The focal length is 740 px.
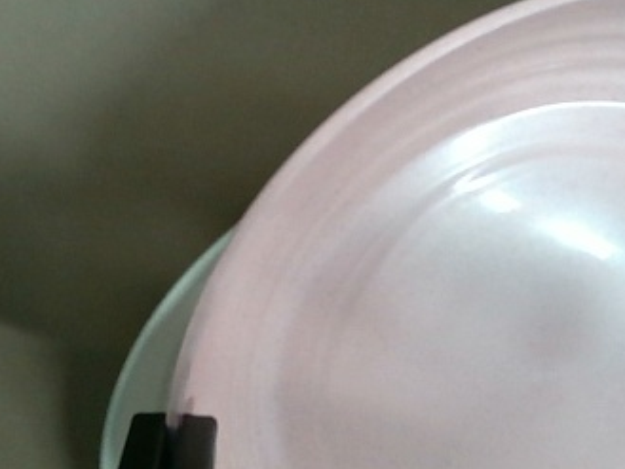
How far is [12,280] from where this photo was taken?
0.186m

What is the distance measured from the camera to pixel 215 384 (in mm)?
159

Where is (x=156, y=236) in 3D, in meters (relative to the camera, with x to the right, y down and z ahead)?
(-0.041, 0.001, 0.192)

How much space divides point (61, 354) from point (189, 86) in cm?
8.2

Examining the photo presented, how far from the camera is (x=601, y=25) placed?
143 mm

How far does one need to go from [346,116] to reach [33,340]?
0.362 feet

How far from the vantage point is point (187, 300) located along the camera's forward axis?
18.6 cm

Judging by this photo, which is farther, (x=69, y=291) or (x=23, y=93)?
(x=69, y=291)

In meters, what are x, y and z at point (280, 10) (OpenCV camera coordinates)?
(-0.008, -0.054, 0.177)

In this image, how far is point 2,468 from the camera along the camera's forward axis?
0.677 ft

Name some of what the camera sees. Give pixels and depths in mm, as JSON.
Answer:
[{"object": "beige plate", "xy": [147, 388], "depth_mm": 187}, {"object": "pink plate", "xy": [515, 331], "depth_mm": 182}]

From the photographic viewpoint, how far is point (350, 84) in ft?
0.622

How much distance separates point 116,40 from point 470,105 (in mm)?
82

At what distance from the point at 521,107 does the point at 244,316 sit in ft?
0.235

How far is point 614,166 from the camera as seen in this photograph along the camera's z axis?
16.9cm

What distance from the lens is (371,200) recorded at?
0.518ft

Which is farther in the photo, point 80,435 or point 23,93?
point 80,435

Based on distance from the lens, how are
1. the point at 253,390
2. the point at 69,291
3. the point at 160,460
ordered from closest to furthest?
the point at 160,460
the point at 253,390
the point at 69,291
